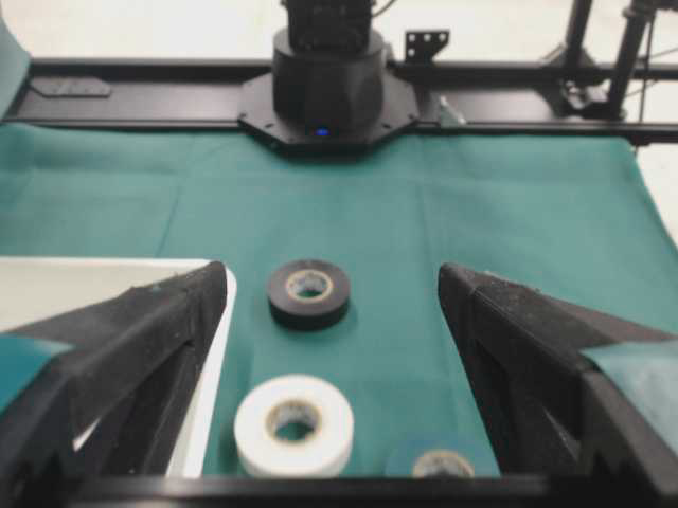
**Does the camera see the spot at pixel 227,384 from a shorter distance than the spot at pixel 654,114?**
Yes

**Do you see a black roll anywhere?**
Yes

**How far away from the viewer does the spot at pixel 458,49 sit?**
2552 mm

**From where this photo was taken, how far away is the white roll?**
459 mm

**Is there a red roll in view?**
No

